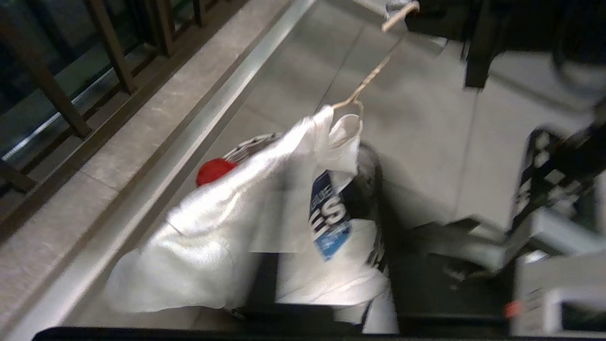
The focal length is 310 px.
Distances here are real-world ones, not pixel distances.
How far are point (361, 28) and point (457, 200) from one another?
881mm

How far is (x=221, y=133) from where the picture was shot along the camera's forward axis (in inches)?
40.09

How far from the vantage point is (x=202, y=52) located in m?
0.793

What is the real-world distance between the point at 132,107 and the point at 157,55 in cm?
14.2

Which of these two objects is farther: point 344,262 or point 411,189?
point 411,189

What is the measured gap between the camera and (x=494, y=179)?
1.185 m

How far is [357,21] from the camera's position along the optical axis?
1.436m

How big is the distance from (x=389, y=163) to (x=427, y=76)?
537 millimetres

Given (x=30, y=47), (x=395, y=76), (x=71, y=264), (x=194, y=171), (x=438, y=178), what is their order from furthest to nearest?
(x=395, y=76) > (x=438, y=178) > (x=194, y=171) > (x=71, y=264) > (x=30, y=47)

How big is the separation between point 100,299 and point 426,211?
983 millimetres

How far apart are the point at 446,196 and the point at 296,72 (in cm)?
73.2

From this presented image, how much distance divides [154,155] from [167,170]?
0.165 m

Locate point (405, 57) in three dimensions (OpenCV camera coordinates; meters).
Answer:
(0.462, -0.531, 1.389)

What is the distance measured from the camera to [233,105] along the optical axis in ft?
3.333

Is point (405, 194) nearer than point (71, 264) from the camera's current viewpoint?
No

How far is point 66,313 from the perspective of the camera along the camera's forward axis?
0.664 meters

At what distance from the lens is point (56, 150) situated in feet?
1.807

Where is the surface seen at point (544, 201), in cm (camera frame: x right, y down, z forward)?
(43.7, 4.8, 55.2)

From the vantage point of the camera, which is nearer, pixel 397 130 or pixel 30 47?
pixel 30 47

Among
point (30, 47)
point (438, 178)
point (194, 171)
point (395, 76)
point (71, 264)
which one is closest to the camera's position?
point (30, 47)

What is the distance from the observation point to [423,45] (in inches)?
57.28

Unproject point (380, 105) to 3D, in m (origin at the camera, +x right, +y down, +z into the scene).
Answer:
(0.307, -0.275, 1.226)

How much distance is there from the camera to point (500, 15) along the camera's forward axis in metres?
0.219
